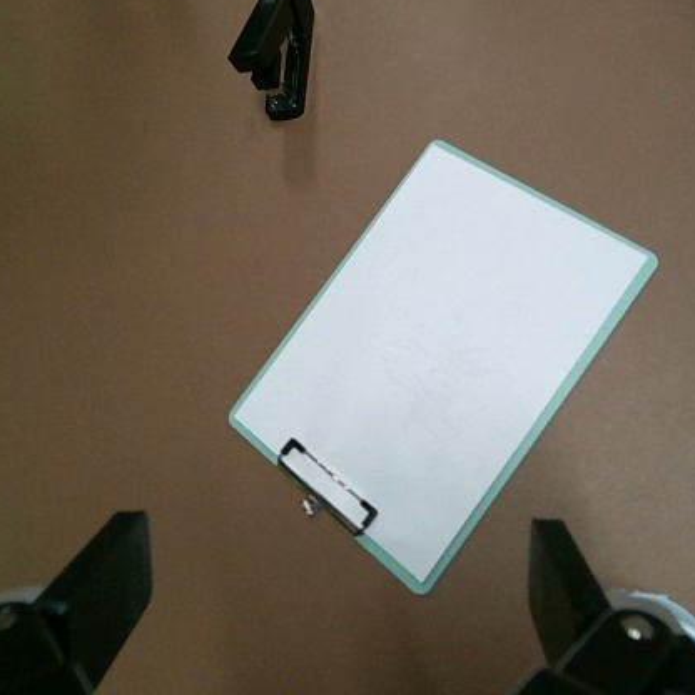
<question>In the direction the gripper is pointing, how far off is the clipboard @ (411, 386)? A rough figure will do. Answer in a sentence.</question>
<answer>Looking down the gripper's axis, the fingertips are behind the clipboard @ (411, 386) by 35 cm.</answer>
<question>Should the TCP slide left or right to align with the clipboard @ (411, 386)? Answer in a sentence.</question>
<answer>Aligning the TCP with the clipboard @ (411, 386) requires a shift to the right.</answer>
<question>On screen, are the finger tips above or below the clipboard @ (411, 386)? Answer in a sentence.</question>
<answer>The finger tips appear below the clipboard @ (411, 386) in the photo.</answer>
